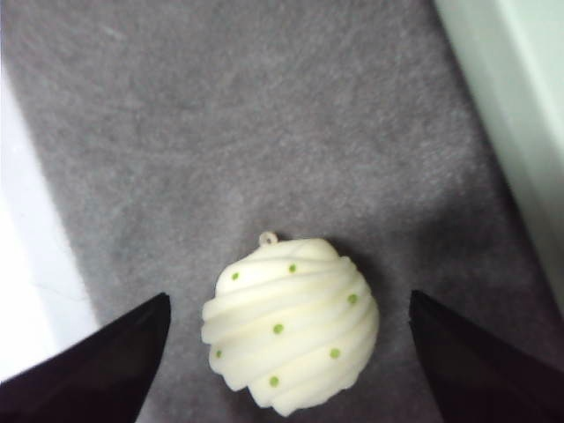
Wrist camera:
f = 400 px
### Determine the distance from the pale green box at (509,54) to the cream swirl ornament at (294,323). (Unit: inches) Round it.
approx. 4 inches

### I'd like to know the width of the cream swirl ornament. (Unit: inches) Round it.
approx. 2 inches

